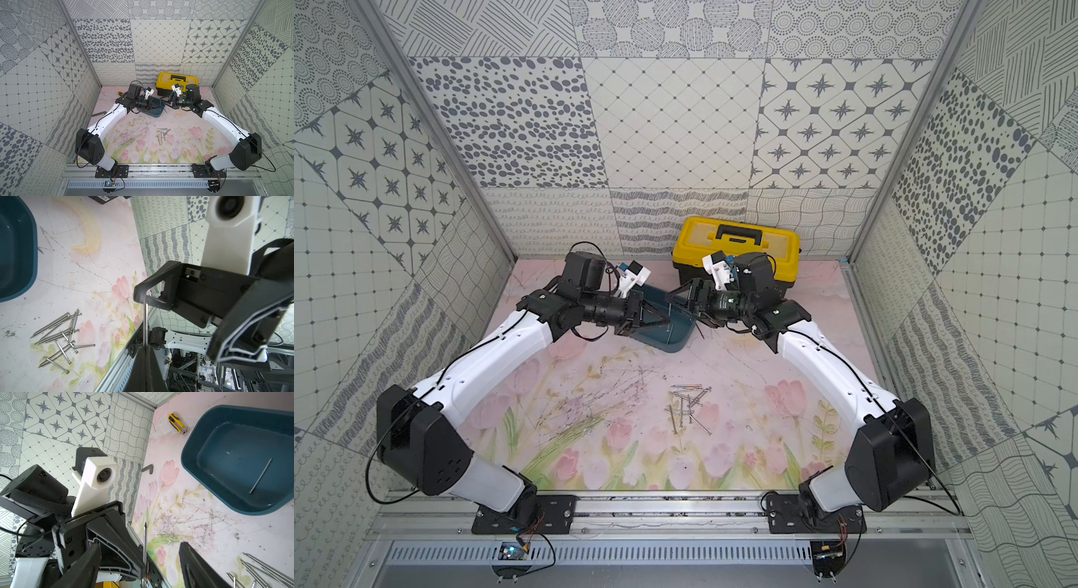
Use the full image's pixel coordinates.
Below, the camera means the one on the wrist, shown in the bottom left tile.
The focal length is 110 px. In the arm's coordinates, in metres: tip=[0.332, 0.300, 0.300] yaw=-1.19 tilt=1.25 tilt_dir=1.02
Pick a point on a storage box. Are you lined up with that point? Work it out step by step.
Storage box: at (193, 443)
Going straight down, the gripper lands at: (265, 542)
Error right in the picture ≈ -0.065 m
Error up in the picture ≈ 0.254 m
Picture right, in the arm's axes = (cos(yaw), sin(yaw)) = (cos(-1.19), sin(-1.19)) = (0.372, -0.928)
Picture up, in the arm's axes = (-sin(yaw), cos(yaw)) = (0.928, 0.372)
Move = error right * picture right + error up * picture up = -0.065 * (0.372, -0.928) + 0.254 * (0.928, 0.372) = (0.212, 0.155) m
Target = tip + move = (0.332, 0.300) + (0.212, 0.155) = (0.544, 0.455) m
Length of the move = sqrt(0.212^2 + 0.155^2) = 0.263 m
Lined up (within 0.02 m)? 0.263 >= 0.02, so no
